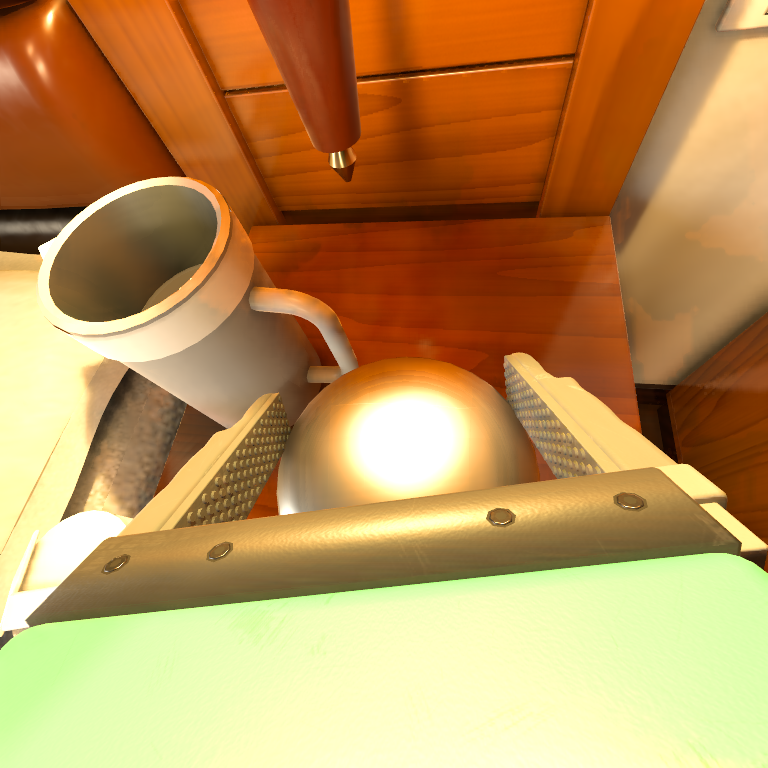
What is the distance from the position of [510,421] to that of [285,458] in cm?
10.2

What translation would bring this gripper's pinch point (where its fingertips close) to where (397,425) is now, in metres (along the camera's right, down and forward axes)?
(0.002, 0.012, -0.015)

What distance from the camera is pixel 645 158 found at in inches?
16.70

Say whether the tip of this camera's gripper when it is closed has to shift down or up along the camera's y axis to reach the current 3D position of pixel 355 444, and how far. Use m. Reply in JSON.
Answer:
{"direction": "down", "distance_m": 0.020}

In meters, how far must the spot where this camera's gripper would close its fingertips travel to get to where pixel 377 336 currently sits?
0.234

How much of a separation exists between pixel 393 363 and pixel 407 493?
0.063m

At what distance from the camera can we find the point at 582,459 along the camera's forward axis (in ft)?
0.325

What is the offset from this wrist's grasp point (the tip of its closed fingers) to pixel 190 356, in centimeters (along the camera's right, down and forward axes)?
(-12.6, -2.4, 5.8)

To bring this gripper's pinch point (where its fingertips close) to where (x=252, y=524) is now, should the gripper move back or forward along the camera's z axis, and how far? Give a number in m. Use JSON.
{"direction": "back", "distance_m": 0.109}

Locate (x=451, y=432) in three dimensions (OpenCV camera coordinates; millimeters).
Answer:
(29, 21, 165)

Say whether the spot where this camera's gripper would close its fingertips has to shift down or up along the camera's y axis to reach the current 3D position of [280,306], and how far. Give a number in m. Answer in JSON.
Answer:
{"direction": "up", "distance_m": 0.057}

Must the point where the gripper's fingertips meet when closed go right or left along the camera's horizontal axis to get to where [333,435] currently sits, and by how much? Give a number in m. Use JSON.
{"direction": "left", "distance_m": 0.027}

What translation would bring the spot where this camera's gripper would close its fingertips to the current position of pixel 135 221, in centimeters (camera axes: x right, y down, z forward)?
(-17.9, -12.1, 8.7)

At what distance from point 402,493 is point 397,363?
0.204 feet

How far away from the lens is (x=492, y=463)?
0.157m

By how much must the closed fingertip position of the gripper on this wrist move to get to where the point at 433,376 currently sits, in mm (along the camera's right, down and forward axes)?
(18, -10, -8)

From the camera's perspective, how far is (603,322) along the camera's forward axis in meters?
0.378

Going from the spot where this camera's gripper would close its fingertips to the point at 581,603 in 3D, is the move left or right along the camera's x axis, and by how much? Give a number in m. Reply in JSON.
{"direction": "right", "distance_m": 0.020}

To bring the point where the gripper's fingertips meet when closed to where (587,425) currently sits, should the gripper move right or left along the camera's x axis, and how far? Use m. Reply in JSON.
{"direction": "right", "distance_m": 0.052}

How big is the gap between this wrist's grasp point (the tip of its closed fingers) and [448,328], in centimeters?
23.5
